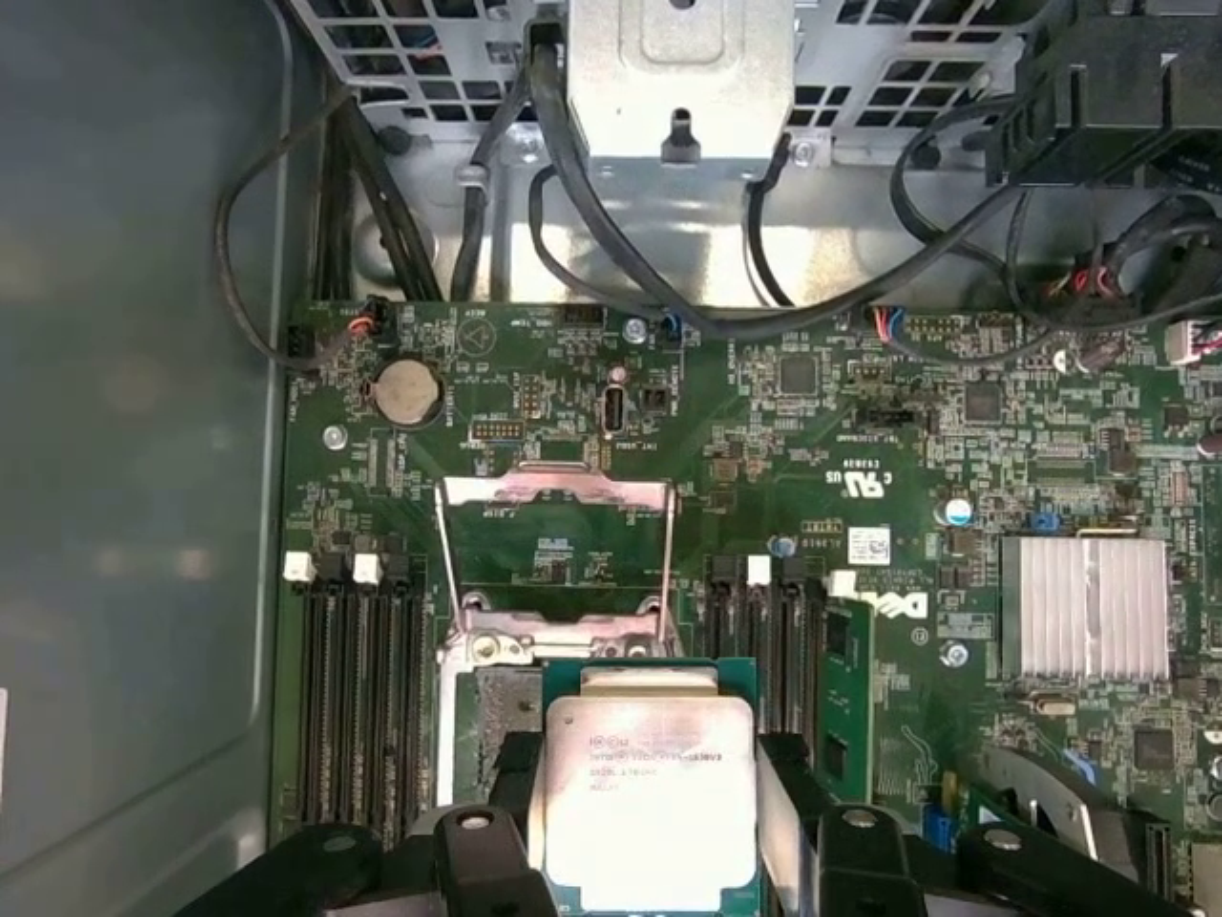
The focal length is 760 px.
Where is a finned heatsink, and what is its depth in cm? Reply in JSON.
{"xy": [1087, 606], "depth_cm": 22.3}
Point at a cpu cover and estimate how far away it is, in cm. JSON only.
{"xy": [556, 486], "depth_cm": 23.4}
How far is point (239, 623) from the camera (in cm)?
21.9
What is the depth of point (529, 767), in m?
0.14
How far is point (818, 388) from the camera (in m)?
0.24
